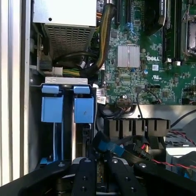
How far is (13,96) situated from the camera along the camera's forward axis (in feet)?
1.002

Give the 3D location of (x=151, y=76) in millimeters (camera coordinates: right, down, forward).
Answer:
(107, -44, 333)

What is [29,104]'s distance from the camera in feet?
0.486

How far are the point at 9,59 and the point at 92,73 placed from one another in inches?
7.10

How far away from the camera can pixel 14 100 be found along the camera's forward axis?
30.5 centimetres

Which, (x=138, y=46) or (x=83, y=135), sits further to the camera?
(x=138, y=46)

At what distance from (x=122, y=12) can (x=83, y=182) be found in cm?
32.6

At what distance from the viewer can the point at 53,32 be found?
17.3cm

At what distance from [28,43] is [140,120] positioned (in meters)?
0.186

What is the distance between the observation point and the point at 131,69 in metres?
0.325

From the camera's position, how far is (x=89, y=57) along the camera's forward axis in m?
0.309

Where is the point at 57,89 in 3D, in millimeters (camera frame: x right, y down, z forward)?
(-41, -8, 161)

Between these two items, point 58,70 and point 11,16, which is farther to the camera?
point 11,16

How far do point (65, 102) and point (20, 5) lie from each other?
0.251m

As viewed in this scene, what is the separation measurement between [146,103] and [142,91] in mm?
26

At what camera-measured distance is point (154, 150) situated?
0.248 meters

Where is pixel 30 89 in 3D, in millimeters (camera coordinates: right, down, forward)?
(-66, -9, 153)

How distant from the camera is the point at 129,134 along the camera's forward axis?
245 mm

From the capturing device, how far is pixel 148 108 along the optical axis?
343 mm

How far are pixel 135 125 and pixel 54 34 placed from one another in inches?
6.69

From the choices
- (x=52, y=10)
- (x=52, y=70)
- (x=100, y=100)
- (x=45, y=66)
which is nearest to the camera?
(x=52, y=10)

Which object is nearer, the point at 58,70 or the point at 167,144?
the point at 58,70

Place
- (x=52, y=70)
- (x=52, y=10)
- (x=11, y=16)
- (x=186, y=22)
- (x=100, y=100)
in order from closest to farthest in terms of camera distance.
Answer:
(x=52, y=10) → (x=52, y=70) → (x=100, y=100) → (x=11, y=16) → (x=186, y=22)
